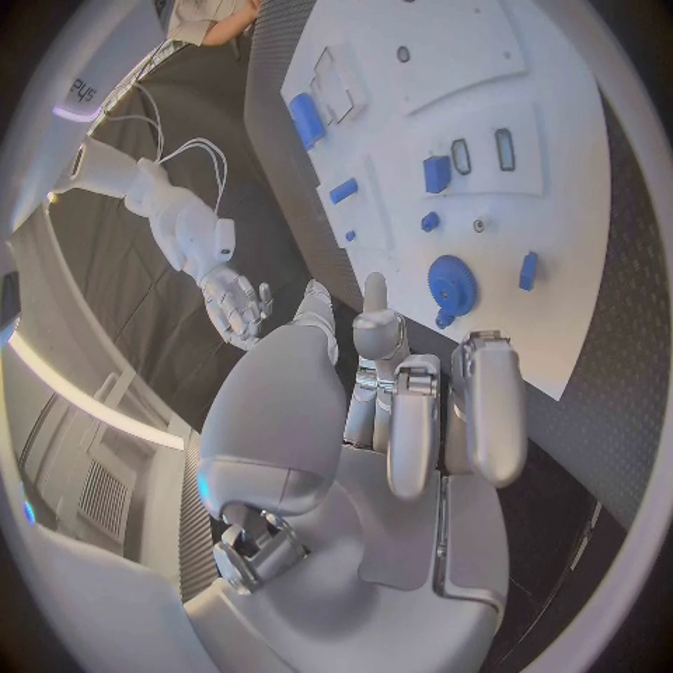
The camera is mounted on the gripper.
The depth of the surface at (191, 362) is 867mm.
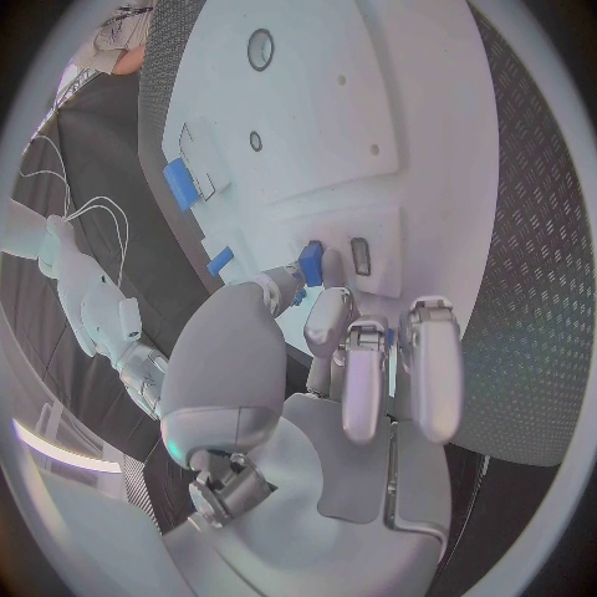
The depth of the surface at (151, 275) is 743mm.
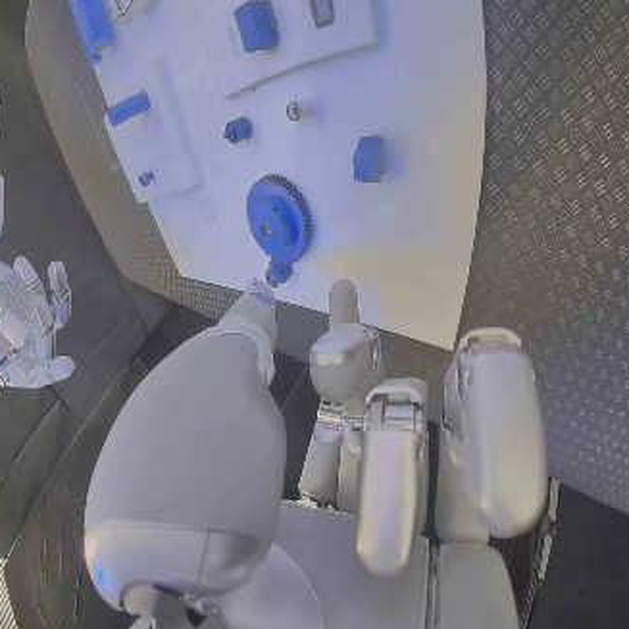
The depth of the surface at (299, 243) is 206mm.
